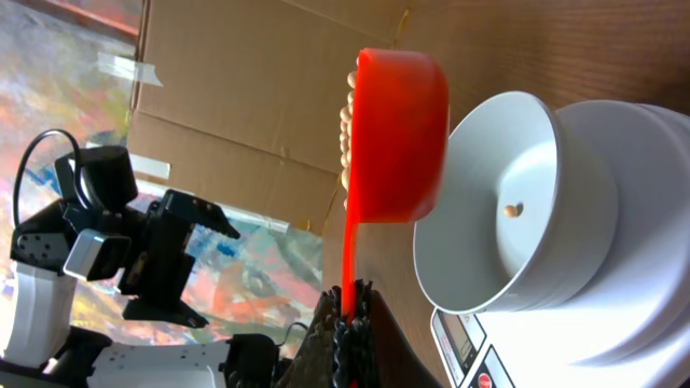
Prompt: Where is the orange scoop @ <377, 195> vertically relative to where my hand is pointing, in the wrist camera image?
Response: 3.0 cm up

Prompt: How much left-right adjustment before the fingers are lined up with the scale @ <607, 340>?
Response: 11.1 cm right

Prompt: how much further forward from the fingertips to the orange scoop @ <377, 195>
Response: 1.6 cm

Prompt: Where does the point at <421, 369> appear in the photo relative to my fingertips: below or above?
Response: Below

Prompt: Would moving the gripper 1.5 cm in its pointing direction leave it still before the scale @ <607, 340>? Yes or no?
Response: Yes

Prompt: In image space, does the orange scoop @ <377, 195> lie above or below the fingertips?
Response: Above

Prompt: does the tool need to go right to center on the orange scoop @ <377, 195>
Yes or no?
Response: Yes

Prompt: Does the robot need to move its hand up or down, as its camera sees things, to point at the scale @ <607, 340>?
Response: Down

